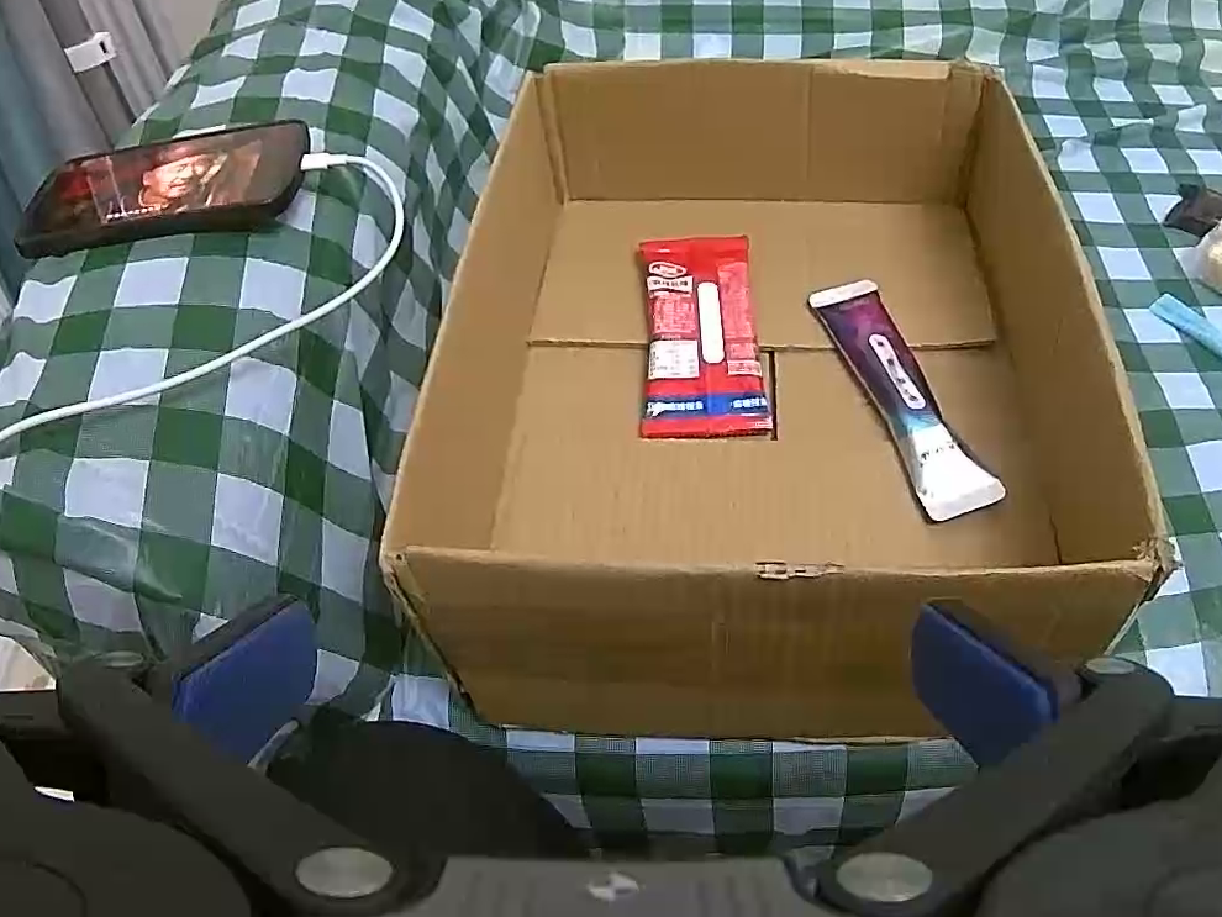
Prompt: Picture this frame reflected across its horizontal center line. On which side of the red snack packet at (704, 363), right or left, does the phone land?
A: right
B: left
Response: B

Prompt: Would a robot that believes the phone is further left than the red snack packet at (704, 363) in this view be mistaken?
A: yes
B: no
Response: B

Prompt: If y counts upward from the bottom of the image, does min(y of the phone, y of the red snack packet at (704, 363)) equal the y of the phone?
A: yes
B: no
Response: B

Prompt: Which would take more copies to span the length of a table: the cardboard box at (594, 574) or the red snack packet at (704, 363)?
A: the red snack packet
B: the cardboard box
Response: A

